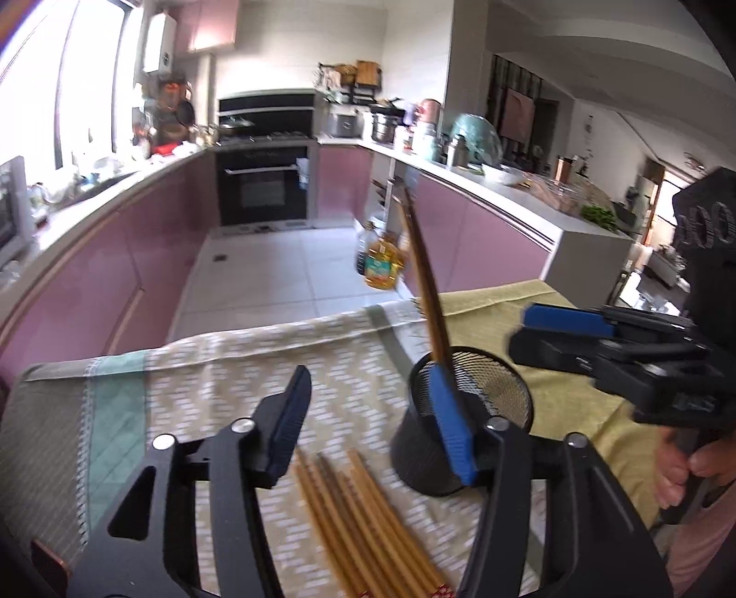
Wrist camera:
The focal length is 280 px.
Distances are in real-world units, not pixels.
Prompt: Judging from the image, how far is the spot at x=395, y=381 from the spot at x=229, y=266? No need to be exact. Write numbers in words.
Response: One hundred eighty-four centimetres.

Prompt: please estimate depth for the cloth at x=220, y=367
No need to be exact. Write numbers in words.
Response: Twenty-six centimetres.

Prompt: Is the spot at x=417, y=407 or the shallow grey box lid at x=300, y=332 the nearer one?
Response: Not found.

